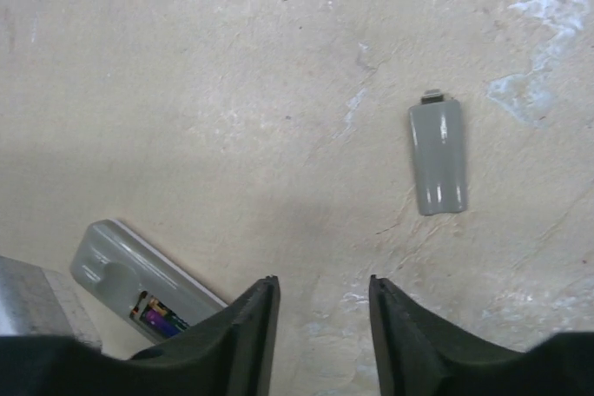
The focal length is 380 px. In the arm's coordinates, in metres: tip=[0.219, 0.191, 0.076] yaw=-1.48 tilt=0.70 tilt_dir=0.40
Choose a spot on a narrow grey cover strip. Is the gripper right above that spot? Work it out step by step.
Narrow grey cover strip: at (438, 156)
Going straight down, the gripper lands at: (353, 243)
Error right in the picture ≈ 0.042 m
Error up in the picture ≈ 0.047 m
Picture right, in the arm's axes = (cos(yaw), sin(yaw)) = (cos(-1.48), sin(-1.48)) = (0.091, -0.996)
Picture up, in the arm's axes = (-sin(yaw), cos(yaw)) = (0.996, 0.091)
Move = error right · picture right + error up · picture up = 0.042 · (0.091, -0.996) + 0.047 · (0.996, 0.091) = (0.051, -0.038) m
New position = tip + move = (0.219, 0.191) + (0.051, -0.038) = (0.270, 0.153) m
Distance to move = √(0.051² + (-0.038)²) = 0.064 m
Lined up (within 0.02 m)? 0.064 ≥ 0.02, so no
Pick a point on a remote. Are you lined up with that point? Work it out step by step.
Remote: at (128, 266)
Going straight down, the gripper lands at: (353, 243)
Error right in the picture ≈ -0.132 m
Error up in the picture ≈ -0.017 m
Picture right, in the arm's axes = (cos(yaw), sin(yaw)) = (cos(-1.48), sin(-1.48)) = (0.091, -0.996)
Picture up, in the arm's axes = (-sin(yaw), cos(yaw)) = (0.996, 0.091)
Move = error right · picture right + error up · picture up = -0.132 · (0.091, -0.996) + (-0.017) · (0.996, 0.091) = (-0.029, 0.130) m
New position = tip + move = (0.219, 0.191) + (-0.029, 0.130) = (0.190, 0.321) m
Distance to move = √((-0.029)² + 0.130²) = 0.133 m
Lined up (within 0.02 m)? 0.133 ≥ 0.02, so no
